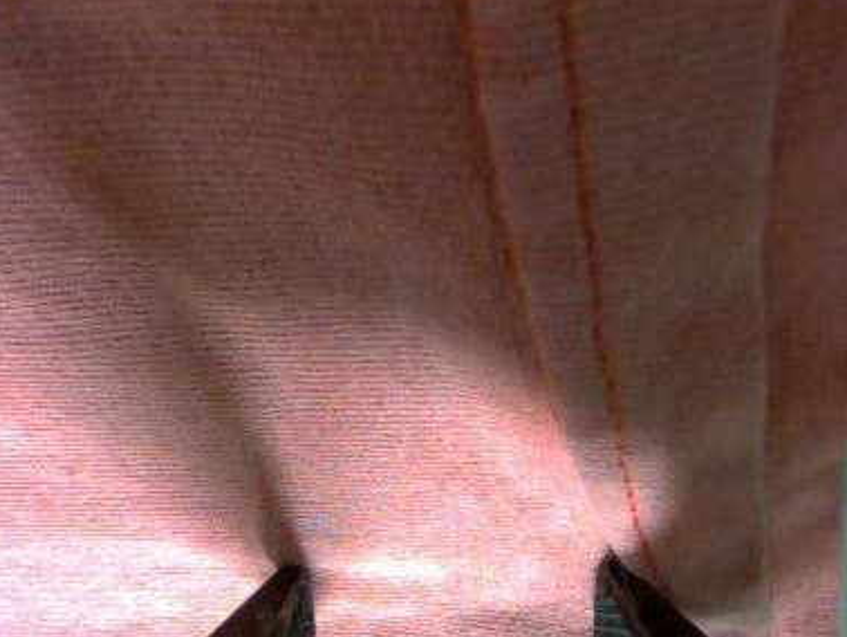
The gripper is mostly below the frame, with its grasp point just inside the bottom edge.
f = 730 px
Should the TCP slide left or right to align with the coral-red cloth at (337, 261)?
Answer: I'd say left.
